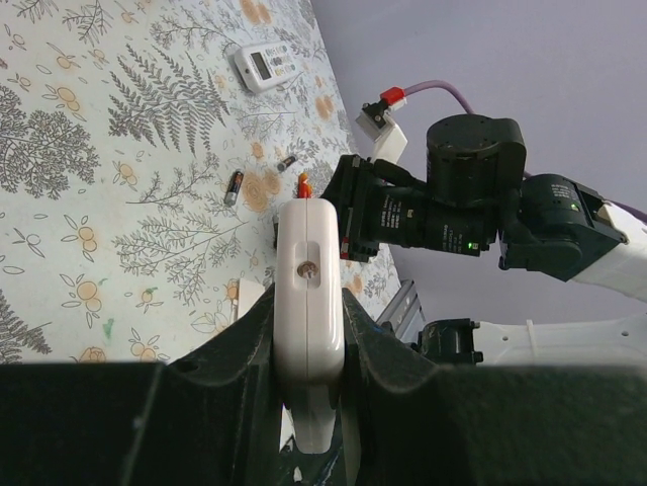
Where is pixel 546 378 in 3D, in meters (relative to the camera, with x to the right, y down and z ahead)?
(0.020, 0.011, 0.033)

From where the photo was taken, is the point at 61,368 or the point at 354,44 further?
the point at 354,44

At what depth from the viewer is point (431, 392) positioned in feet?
0.108

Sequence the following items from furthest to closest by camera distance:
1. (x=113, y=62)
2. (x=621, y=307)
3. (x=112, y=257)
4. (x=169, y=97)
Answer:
1. (x=621, y=307)
2. (x=169, y=97)
3. (x=113, y=62)
4. (x=112, y=257)

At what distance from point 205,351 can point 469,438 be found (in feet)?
0.212

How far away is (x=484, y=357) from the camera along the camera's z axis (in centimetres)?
46.7

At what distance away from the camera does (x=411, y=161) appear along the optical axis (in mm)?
755

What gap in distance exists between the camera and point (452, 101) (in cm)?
70.3

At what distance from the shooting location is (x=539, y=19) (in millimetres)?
624

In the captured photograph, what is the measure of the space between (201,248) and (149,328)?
0.085 meters

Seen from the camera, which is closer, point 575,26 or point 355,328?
point 355,328

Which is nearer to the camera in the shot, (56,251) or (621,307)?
(56,251)

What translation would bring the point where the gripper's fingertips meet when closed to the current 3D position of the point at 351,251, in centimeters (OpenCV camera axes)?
(3.5, -1.3, 22.0)

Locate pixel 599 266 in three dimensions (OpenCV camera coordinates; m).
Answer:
(0.238, 0.017, 0.327)

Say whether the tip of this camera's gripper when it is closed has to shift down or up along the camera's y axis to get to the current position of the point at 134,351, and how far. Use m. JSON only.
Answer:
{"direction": "down", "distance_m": 0.051}

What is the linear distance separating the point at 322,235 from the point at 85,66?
0.273m

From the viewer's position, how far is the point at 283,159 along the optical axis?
1.618 ft

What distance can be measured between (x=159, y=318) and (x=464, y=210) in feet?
0.845

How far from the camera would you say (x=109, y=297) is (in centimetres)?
25.4

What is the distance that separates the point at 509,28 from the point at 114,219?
679 millimetres

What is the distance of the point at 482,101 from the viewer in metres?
0.684

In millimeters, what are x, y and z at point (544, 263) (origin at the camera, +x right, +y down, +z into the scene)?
(186, 14, 319)

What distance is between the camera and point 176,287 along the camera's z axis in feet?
0.994

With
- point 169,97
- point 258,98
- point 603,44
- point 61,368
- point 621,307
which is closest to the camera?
point 61,368

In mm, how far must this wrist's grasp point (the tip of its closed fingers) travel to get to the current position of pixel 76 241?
177

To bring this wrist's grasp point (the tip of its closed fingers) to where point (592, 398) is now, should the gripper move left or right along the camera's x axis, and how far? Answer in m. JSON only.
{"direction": "right", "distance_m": 0.024}

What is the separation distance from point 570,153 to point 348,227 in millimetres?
497
